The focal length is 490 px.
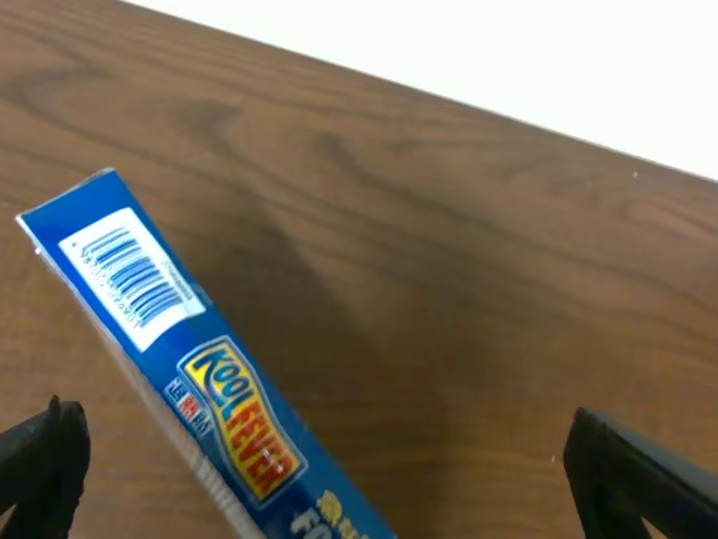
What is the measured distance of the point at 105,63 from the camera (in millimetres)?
265

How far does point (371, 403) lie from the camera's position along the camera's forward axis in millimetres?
220

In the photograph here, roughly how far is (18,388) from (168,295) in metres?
0.12

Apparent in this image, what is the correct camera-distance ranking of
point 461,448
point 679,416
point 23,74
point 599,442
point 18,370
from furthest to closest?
point 679,416, point 23,74, point 461,448, point 18,370, point 599,442

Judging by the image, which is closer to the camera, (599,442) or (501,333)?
(599,442)

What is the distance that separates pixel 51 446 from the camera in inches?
3.16

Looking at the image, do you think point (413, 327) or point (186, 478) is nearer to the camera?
point (186, 478)

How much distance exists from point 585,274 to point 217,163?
0.731ft

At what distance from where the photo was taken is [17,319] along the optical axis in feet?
0.62

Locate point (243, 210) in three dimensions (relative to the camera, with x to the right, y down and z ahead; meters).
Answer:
(-0.060, -0.030, 0.247)

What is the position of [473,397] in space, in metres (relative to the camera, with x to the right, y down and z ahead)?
(0.054, 0.061, 0.237)

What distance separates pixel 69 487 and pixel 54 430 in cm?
1.3

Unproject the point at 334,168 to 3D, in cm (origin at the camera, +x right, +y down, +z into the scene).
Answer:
(-1.4, -5.8, 27.8)

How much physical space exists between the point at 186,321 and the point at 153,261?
0.02m

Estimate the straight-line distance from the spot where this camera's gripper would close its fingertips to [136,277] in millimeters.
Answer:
58

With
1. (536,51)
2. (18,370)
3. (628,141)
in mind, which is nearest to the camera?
(18,370)

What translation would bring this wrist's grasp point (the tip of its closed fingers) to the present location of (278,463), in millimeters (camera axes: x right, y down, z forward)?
(-10, 6, 6)

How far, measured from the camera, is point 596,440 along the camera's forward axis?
89 mm

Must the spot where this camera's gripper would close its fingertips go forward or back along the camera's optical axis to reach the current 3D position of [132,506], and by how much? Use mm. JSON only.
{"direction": "forward", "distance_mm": 79}

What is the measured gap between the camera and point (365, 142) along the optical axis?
0.29 meters

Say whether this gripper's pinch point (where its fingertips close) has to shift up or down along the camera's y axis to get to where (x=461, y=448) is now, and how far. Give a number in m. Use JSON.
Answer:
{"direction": "down", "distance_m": 0.047}

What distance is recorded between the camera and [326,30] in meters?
0.30

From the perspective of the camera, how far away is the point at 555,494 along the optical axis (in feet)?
0.74

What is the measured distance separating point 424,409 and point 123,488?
0.426 ft

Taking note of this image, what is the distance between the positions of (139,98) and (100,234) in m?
0.18

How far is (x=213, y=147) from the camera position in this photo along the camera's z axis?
0.26 m

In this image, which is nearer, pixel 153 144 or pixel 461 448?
pixel 461 448
